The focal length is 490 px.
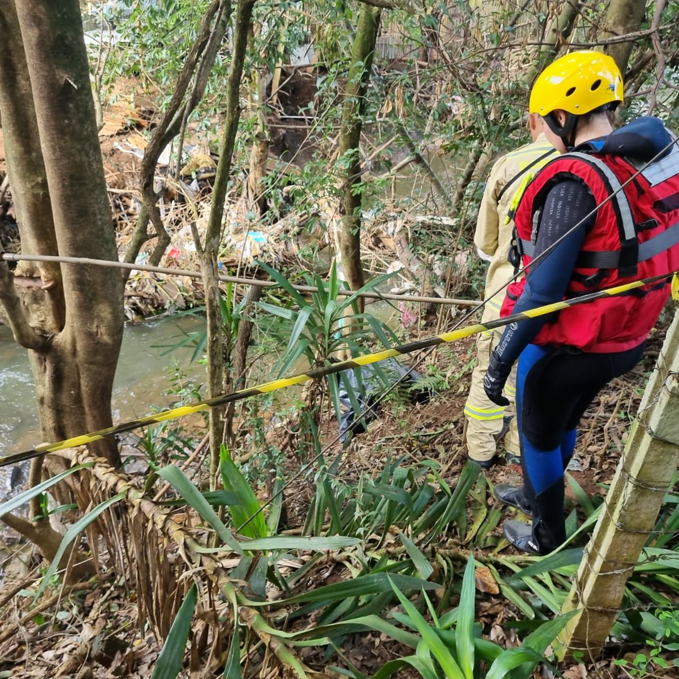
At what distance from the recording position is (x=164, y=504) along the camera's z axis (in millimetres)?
1295

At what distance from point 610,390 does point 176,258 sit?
5.35 m

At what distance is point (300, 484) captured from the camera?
7.59 ft

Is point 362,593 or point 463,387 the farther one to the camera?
point 463,387

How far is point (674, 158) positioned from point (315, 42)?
340cm

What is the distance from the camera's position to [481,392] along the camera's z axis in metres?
2.51

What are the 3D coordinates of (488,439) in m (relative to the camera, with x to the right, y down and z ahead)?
(0.76, 0.52, 2.54)

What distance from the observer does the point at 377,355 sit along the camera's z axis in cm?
126

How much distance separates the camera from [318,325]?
199 centimetres

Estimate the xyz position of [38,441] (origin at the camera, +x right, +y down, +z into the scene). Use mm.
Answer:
(-2600, 881, 4270)

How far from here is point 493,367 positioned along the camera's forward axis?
5.38 ft

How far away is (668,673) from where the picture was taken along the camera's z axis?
1.36 m

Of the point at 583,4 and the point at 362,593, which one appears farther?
the point at 583,4

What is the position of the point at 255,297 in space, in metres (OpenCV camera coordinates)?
(-0.39, -0.19, 2.27)

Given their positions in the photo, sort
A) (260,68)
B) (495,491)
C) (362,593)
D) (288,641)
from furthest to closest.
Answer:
(260,68) → (495,491) → (362,593) → (288,641)

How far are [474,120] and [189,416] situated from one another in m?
3.30

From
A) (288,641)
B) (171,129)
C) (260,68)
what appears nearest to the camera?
(288,641)

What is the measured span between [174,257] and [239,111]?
5.23 m

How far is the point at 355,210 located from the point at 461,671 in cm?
265

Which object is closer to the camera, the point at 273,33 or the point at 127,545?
the point at 127,545

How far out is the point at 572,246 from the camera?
139 cm

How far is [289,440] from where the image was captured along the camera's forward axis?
8.11ft

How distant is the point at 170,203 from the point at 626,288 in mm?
7042
